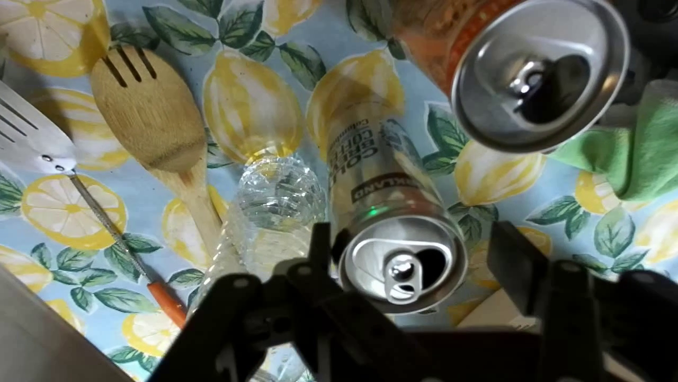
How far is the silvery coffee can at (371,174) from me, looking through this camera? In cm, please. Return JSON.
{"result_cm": 18.0}
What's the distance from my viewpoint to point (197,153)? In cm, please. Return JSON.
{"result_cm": 28.9}
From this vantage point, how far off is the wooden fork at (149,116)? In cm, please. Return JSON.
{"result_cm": 27.6}
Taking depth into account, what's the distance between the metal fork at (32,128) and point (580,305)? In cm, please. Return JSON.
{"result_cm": 32.2}
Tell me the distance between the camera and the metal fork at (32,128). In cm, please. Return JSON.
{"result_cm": 26.1}
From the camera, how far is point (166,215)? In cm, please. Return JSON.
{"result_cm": 32.6}
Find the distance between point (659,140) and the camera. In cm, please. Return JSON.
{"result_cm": 25.7}
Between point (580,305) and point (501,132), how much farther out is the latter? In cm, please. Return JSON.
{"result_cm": 4.4}
